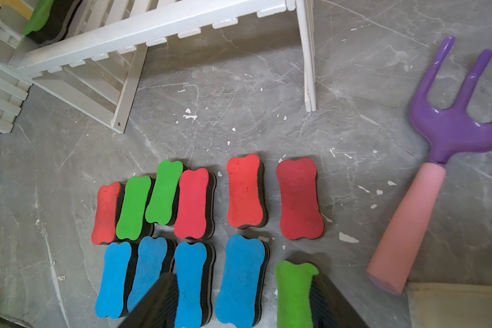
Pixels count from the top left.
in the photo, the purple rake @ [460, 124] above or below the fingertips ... Above
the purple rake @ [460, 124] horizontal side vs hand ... Right
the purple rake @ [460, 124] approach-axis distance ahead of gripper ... 5.2 inches
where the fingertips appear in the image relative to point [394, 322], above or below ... Above
